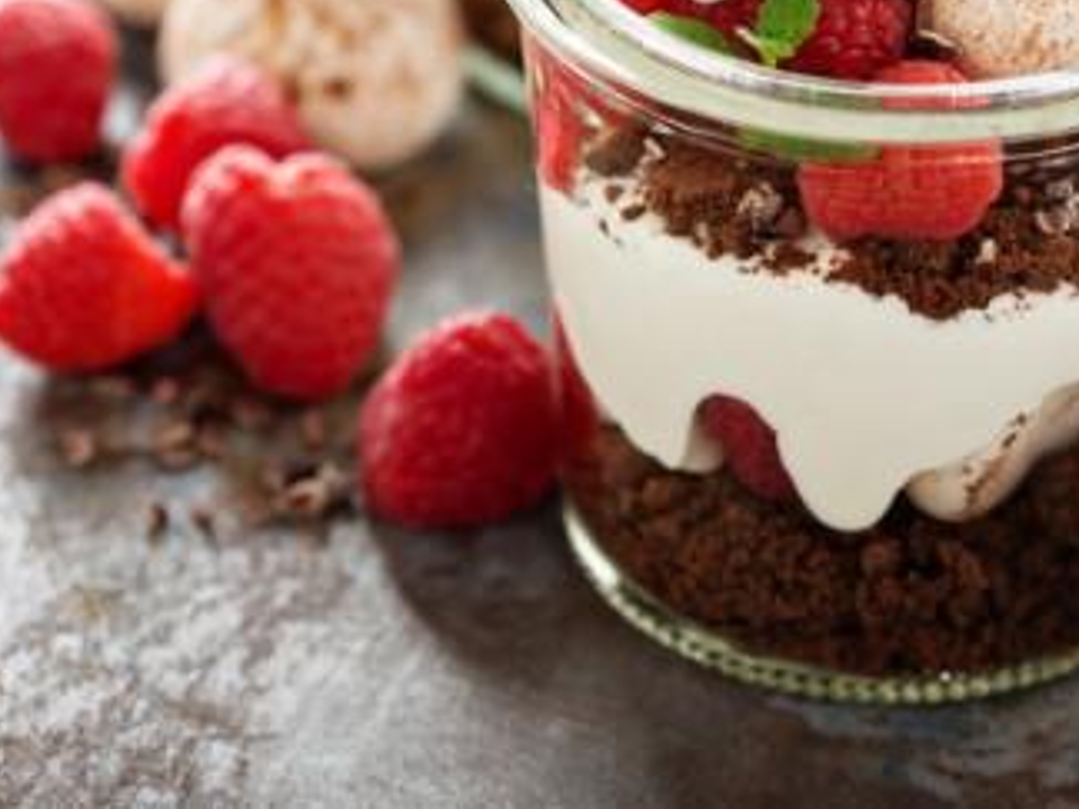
### Edge to edge, how wide is the fresh red raspberry at pixel (x=291, y=268) in m? Tell me briefly.
0.021 m or so.

### What depth would a depth sensor at the camera report for the fresh red raspberry at pixel (x=291, y=268) in m? Tell me briefly.
Depth: 0.499 m.

### Camera-to-dessert in jar at pixel (x=877, y=171) range in m? Tell me briefly.
About 0.428 m from the camera.

